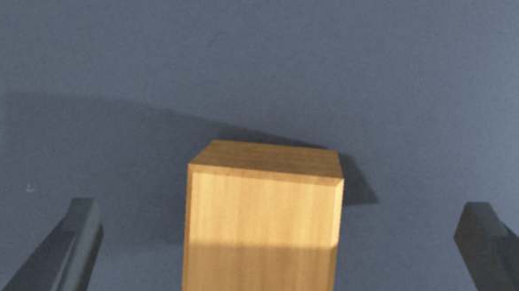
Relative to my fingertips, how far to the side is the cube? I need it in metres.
The side offset from the fingertips to the cube works out to 0.004 m to the left.
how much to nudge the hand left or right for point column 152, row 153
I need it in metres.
Relative to the jaws, the side-to-side position of point column 152, row 153 is 0.035 m to the left.
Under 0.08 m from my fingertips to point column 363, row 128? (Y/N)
Y
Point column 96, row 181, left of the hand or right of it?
For alignment with point column 96, row 181, the direction of travel is left.
